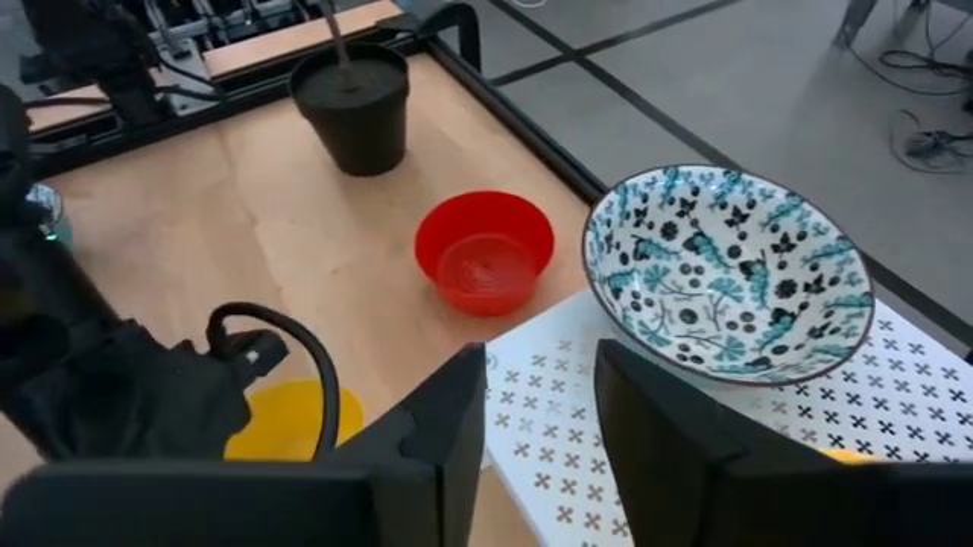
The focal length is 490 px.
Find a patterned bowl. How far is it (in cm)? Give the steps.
Pixel: (732, 281)
Endpoints: (694, 371), (762, 179)
Size in the image = √((762 - 694)² + (371 - 179)²) = 204 px
True size ≈ 10.0 cm
Depth = focal length · true size / size in the image = 490 · 10.0 / 204 = 24.0 cm
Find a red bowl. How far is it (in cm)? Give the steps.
Pixel: (484, 236)
Endpoints: (424, 220), (538, 277)
Size in the image = √((538 - 424)² + (277 - 220)²) = 127 px
True size ≈ 11.2 cm
Depth = focal length · true size / size in the image = 490 · 11.2 / 127 = 43.2 cm
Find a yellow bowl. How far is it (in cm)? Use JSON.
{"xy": [278, 435], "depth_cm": 35.5}
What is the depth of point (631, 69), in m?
2.16
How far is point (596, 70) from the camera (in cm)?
215.9
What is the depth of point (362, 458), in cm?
5.8
